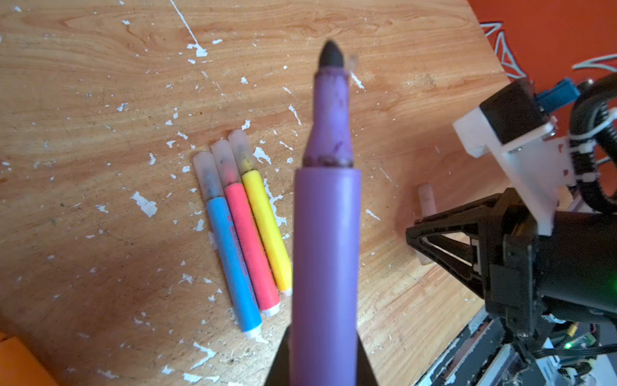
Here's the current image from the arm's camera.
[request] What is the distance between the camera and the uncapped orange pen seen at (17, 370)? Report lengths in mm.
[reply] 133
[request] In terms of distance from the camera, does the blue pen seen at (233, 265) exceed the spot at (411, 227)? (Y/N)
[reply] N
[request] Which one is closer up, the spot at (593, 329) or the spot at (283, 160)?
[reply] spot at (283, 160)
[request] Compute the depth of the spot at (261, 360) in camera coordinates. Report lengths in mm.
[reply] 186
[request] What's the distance between the uncapped orange pen seen at (17, 370) and the blue pen seen at (233, 265)? Report lengths in mm.
[reply] 114
